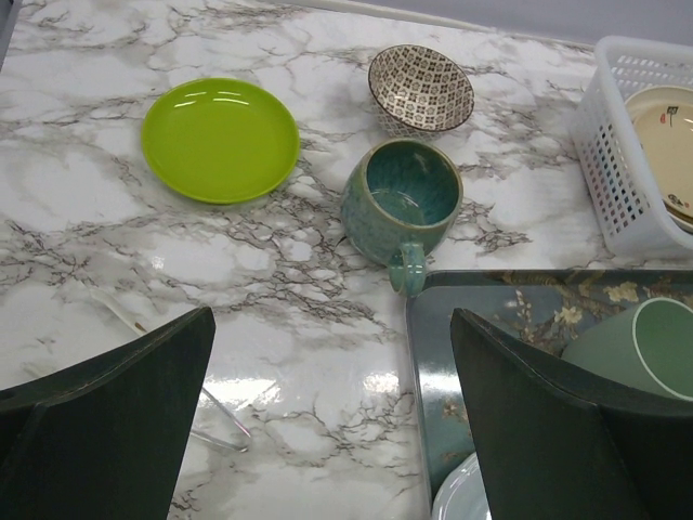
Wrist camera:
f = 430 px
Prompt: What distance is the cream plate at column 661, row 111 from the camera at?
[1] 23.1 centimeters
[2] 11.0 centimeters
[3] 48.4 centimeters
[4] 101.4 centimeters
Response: 3

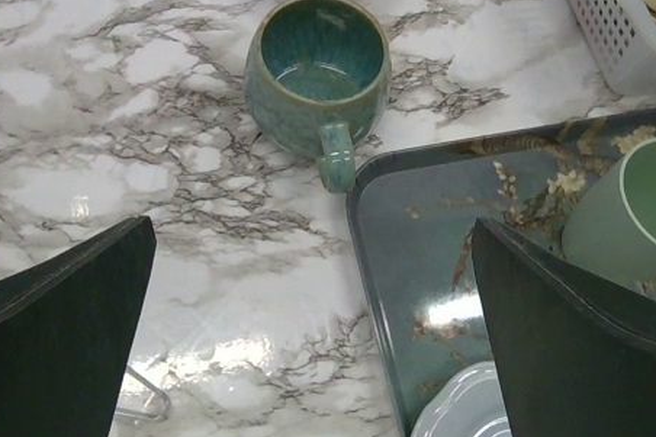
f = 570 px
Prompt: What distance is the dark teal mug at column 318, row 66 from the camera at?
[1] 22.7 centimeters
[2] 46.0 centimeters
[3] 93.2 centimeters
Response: 2

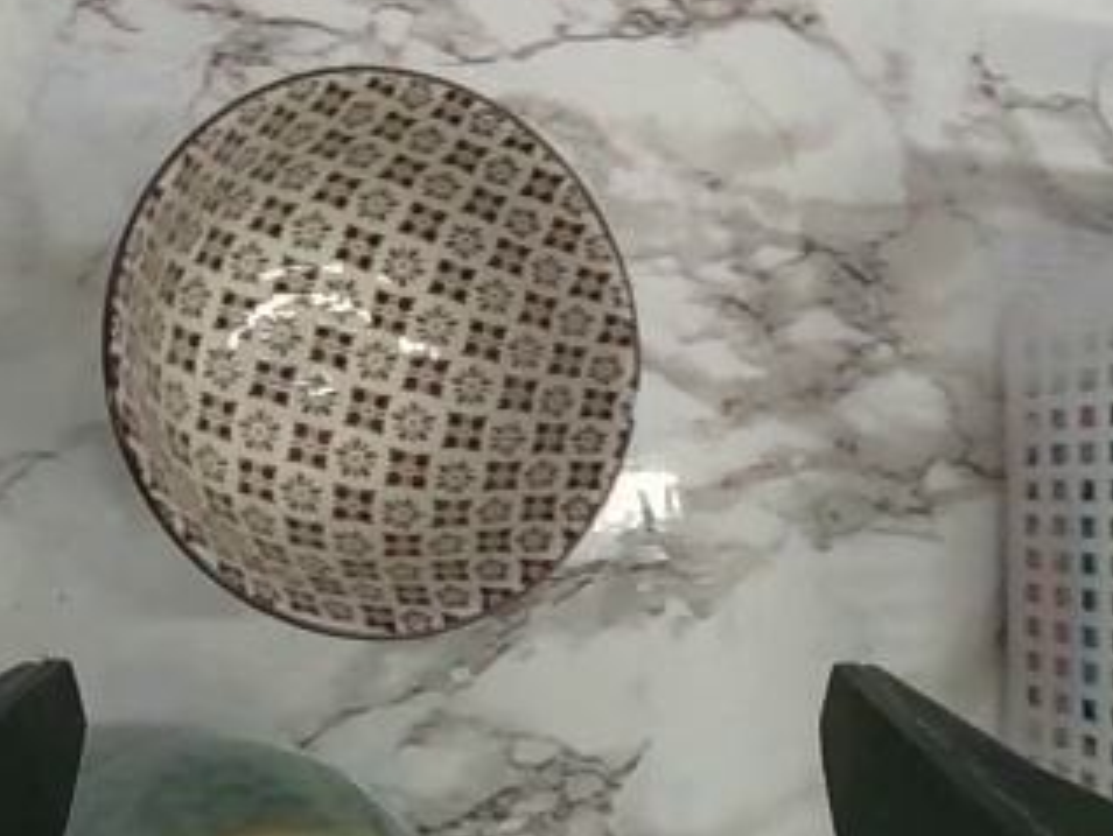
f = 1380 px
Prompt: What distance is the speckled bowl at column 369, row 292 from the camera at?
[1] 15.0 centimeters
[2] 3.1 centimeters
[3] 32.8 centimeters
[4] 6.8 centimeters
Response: 3

